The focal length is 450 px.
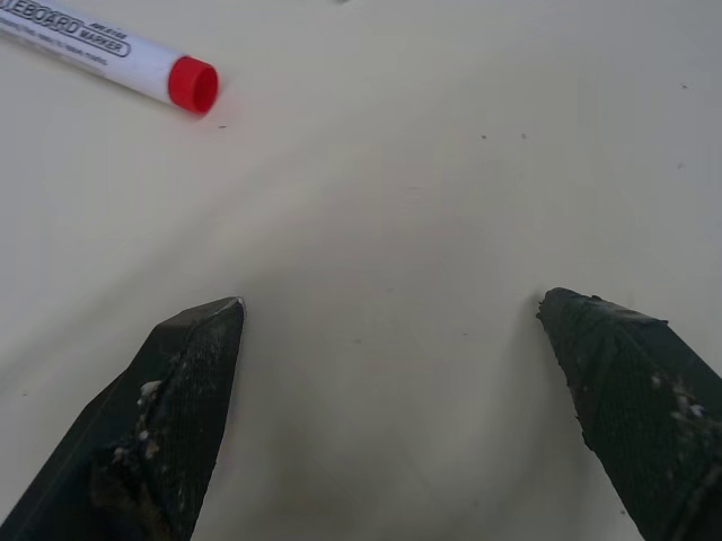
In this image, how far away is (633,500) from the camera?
7.0 cm

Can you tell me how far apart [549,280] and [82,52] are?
141 mm

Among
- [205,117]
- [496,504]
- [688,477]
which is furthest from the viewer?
[205,117]

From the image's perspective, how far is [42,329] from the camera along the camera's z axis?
107 millimetres

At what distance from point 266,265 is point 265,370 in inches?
1.04

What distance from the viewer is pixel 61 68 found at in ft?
0.437

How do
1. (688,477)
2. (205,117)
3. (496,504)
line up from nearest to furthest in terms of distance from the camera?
1. (688,477)
2. (496,504)
3. (205,117)

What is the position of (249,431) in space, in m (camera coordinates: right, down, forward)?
(-0.025, 0.035, 0.100)

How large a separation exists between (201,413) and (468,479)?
6.0 centimetres

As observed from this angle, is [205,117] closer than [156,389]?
No

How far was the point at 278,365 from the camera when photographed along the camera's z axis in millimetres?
106

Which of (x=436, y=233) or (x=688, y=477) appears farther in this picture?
(x=436, y=233)

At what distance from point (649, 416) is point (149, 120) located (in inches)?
5.43

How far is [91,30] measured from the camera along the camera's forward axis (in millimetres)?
123

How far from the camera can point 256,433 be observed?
0.328 feet

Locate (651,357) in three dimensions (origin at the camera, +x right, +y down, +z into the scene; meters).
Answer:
(0.044, 0.013, 0.068)

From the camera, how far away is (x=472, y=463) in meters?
0.100

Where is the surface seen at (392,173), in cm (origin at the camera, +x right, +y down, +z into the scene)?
(0.9, -2.8, 12.6)

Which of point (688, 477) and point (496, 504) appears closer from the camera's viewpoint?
point (688, 477)

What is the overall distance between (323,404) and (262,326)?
2.4cm

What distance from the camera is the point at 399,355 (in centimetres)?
10.8

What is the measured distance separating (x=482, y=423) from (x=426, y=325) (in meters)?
0.026

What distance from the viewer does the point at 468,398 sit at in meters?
0.105
